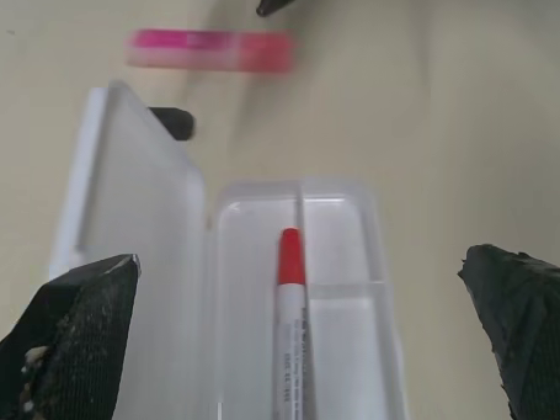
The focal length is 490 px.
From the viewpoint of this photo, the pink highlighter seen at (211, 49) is 0.321 meters away.
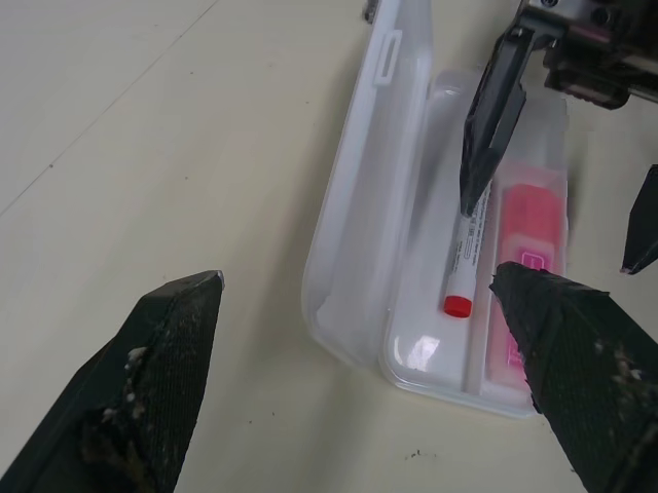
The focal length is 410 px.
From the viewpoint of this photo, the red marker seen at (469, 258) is 0.217 meters away.
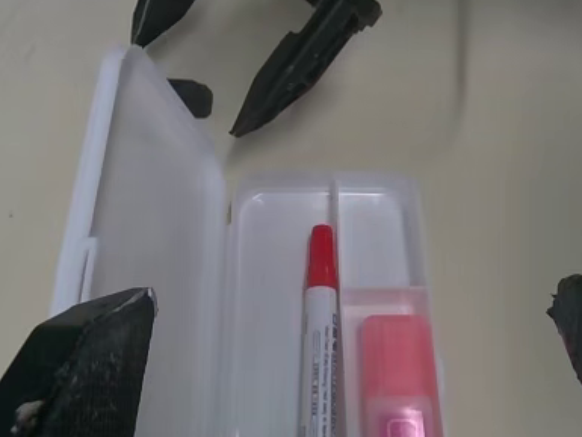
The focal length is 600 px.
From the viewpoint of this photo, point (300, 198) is 0.282 meters away.
